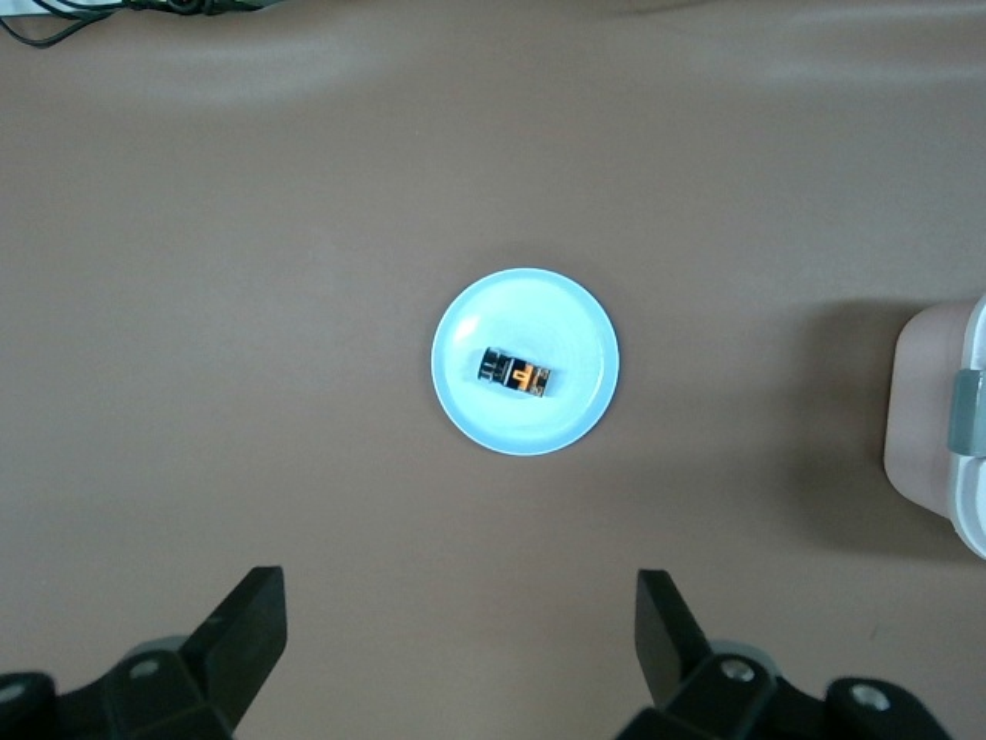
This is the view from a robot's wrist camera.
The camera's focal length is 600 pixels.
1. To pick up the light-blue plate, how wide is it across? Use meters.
0.186
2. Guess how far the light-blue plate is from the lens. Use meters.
0.604
